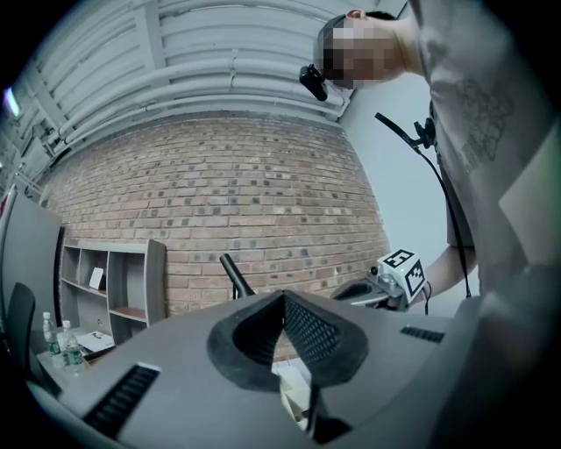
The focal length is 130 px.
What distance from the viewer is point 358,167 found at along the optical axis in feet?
3.293

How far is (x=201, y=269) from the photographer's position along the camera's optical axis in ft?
1.712

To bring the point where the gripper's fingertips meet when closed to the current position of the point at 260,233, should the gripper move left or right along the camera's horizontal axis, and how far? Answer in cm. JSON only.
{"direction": "left", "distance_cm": 10.8}

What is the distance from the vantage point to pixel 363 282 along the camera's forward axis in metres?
0.232

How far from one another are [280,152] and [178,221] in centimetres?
75.9

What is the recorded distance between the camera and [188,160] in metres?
0.680

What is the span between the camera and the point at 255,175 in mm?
738

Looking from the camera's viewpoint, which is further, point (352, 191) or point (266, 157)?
point (352, 191)

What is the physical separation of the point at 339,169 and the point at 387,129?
54.1cm

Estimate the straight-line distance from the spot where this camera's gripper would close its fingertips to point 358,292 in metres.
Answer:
0.219

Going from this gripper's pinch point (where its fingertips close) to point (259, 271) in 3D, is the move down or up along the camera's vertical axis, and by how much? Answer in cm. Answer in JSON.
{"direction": "down", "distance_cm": 16.0}

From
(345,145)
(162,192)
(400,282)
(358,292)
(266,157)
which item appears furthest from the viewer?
(345,145)

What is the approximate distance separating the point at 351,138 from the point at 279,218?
3.937 feet

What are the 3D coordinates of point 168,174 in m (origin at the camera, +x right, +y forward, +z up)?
(-0.676, 0.626, 0.303)

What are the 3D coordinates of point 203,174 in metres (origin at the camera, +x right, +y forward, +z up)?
(-0.445, 0.671, 0.285)

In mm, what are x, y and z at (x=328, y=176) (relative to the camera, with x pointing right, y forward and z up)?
(326, 864, 333)

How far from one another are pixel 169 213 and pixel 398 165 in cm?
146.5

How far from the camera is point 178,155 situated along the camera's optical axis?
679mm

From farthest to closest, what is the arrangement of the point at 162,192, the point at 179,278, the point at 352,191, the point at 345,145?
the point at 345,145 > the point at 352,191 > the point at 162,192 > the point at 179,278

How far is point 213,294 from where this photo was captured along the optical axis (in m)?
0.500

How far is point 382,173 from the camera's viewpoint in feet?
2.787

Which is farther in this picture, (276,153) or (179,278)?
(276,153)

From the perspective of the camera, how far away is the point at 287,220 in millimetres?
687

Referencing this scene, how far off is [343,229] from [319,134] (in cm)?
88.8

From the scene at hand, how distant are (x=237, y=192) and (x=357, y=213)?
76.0cm

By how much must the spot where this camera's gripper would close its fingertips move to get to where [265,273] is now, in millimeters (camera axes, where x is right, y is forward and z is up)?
(-82, 469, -168)

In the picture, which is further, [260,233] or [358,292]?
[260,233]
